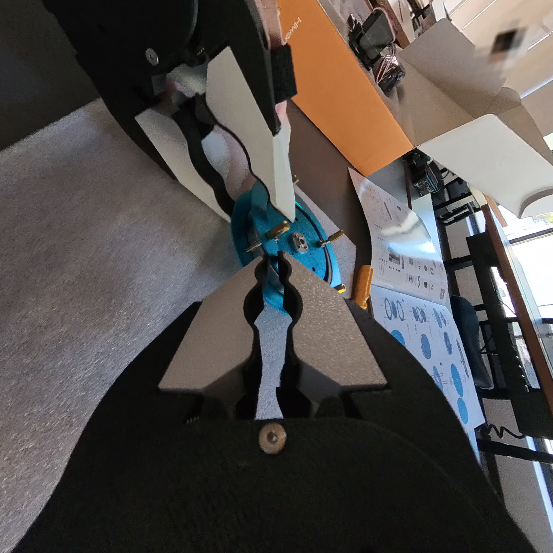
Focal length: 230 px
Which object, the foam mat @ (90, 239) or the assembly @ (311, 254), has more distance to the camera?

assembly

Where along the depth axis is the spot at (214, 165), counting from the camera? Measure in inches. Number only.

7.9

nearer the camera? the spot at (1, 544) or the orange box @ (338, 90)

spot at (1, 544)

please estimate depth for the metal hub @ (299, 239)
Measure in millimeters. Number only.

190

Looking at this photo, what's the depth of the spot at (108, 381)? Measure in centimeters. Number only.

11.7

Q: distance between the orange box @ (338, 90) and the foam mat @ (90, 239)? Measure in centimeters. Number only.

33.6

